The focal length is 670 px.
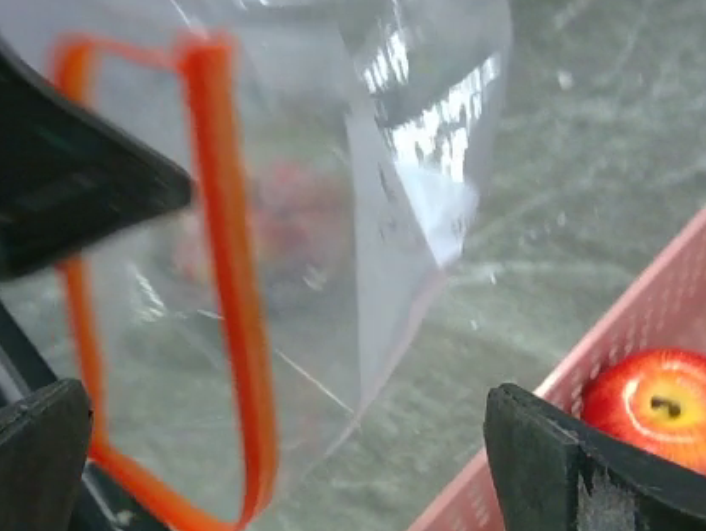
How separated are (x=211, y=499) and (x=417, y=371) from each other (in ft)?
0.496

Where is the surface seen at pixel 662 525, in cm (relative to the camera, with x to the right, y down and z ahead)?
(3.5, 2.9, 7.5)

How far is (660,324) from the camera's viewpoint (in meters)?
0.372

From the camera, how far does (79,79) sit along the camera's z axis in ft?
0.679

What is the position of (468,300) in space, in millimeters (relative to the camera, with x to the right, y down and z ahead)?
(75, 23, 442)

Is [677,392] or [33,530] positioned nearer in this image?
[33,530]

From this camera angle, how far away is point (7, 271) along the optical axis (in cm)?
19.8

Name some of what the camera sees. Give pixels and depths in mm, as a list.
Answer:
- red apple (674, 412): 304 mm

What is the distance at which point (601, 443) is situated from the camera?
0.103m

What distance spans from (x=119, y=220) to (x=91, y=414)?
99mm

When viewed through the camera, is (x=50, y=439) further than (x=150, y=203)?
No

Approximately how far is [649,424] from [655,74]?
313 mm

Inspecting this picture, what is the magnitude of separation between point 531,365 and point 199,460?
0.711ft

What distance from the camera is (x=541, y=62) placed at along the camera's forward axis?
55.1 centimetres

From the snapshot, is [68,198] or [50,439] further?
[68,198]

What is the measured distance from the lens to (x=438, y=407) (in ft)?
1.324

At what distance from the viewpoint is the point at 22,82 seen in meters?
0.183

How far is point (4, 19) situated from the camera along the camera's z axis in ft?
1.843
